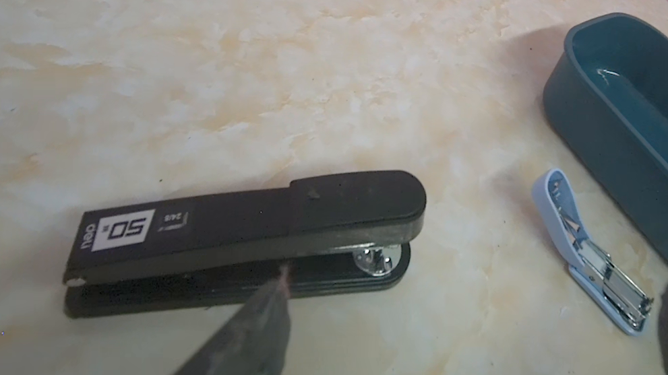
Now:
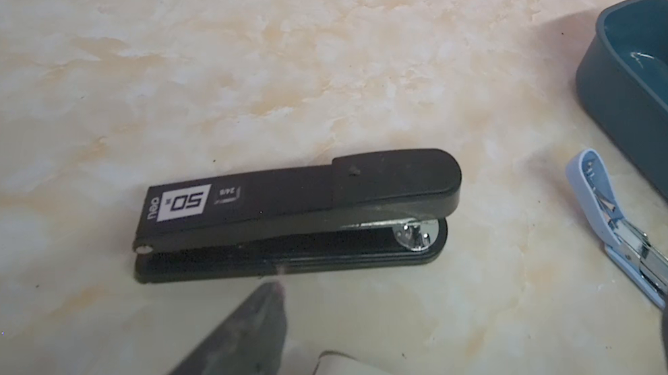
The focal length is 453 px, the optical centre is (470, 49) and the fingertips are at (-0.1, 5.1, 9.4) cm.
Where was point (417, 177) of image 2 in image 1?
[379, 201]
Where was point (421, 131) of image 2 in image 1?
[385, 149]
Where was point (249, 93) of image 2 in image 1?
[202, 107]
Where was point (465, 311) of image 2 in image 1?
[426, 339]
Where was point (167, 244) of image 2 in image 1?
[103, 275]
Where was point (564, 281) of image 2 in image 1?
[528, 304]
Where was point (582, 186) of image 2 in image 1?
[548, 205]
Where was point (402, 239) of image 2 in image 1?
[362, 263]
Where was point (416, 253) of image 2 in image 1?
[377, 278]
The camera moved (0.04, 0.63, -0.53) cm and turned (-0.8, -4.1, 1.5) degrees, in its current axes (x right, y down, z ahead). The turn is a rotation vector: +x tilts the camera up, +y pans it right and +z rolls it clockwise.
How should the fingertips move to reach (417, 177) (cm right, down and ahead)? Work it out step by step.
In image 1: (379, 201)
Lens distortion: small
Without the rotation = (379, 201) rotated by (0.8, 4.1, -1.5) degrees = (416, 194)
Shift in y = 194 - 177 = 17 px
Pixels from centre = 194 - 49 = 145 px
Depth = (focal length * move down - pixels from centre * move ahead) / shift = (453 * 0.63 - 145 * (-0.53)) / 17 = (285.39 - (-76.85)) / 17 = 362.24 / 17 = 21.3 cm
Right of the camera ≈ -2.5 cm
Down from the camera ≈ 5.6 cm
Offset = (right, down, depth) - fingertips = (-2.5, 5.6, 21.3) - (-0.1, 5.1, 9.4) = (-2.4, 0.5, 11.9) cm
Between the fingers? no
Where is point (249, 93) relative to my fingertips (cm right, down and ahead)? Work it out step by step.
In image 1: (202, 107)
Lens distortion: small, but non-square pixels can throw off triangulation
Depth by eye ≈ 29.2 cm
Right of the camera = (x - centre x) * depth / focal length = (249 - 470) * 29.2 / 453 = -14.2 cm
Down from the camera = (y - centre y) * depth / focal length = (93 - 49) * 29.2 / 453 = 2.8 cm
Offset = (right, down, depth) - fingertips = (-14.2, 2.8, 29.2) - (-0.1, 5.1, 9.4) = (-14.1, -2.3, 19.8) cm
Between the fingers? no
